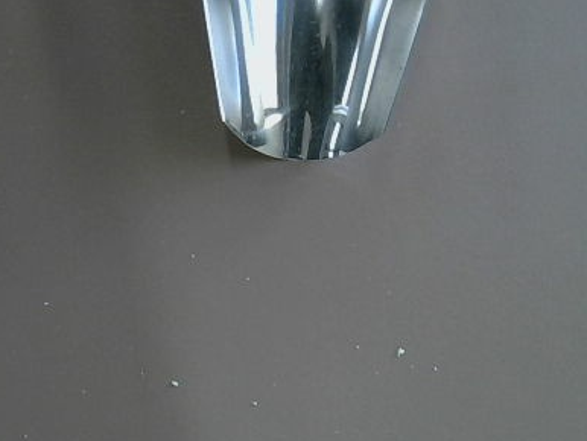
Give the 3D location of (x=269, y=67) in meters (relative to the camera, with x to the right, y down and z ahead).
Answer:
(-0.010, -0.062, 0.292)

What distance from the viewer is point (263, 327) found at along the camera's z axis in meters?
0.31

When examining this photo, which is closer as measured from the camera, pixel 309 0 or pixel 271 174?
pixel 309 0

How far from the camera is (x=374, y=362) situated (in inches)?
12.49

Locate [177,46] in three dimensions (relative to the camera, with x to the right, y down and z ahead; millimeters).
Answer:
(-51, -76, 311)

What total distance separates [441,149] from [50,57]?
17.7 cm

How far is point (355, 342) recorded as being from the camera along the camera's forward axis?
31.7cm

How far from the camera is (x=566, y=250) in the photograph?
321mm

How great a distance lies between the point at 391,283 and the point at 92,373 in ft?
0.46

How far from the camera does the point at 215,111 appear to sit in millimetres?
312

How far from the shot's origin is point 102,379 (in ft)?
1.02

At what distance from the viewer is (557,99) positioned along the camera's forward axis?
12.56 inches

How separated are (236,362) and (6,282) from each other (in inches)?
4.32

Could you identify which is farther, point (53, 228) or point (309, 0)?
point (53, 228)

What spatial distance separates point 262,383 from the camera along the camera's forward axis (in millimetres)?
315

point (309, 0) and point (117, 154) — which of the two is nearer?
point (309, 0)

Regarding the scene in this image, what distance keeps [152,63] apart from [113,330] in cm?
12.0

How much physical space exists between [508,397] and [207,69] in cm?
20.0

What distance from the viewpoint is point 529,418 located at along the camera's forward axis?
321 mm

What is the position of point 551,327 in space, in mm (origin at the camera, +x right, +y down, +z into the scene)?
(115, 48, 321)
